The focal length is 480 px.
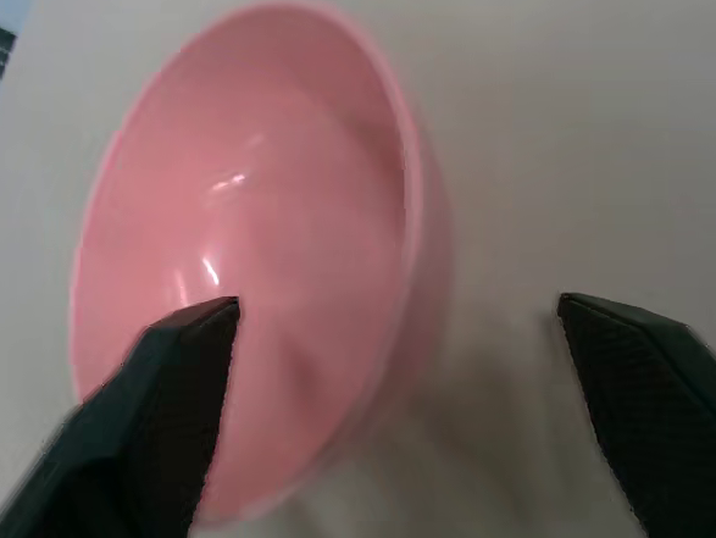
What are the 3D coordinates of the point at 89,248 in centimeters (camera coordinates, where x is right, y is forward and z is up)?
(-10.0, 17.8, 0.8)

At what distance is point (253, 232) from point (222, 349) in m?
0.092

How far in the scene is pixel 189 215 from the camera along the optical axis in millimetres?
187

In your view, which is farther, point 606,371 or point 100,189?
point 100,189

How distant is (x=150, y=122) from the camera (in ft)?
0.576

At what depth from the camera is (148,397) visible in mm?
63

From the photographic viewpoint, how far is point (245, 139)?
175mm

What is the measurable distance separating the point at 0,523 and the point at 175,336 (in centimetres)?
3.0

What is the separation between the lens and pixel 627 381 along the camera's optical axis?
7.7cm

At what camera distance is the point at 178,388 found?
0.231 feet

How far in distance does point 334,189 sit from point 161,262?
78mm

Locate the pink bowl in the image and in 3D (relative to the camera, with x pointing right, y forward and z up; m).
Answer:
[259,255], at (-0.036, 0.174, 0.005)

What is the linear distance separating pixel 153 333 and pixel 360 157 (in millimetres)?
92

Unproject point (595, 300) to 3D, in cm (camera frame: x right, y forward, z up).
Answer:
(4.6, 9.3, -0.6)

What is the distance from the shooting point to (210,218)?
186 mm

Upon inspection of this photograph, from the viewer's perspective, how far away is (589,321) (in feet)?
0.293
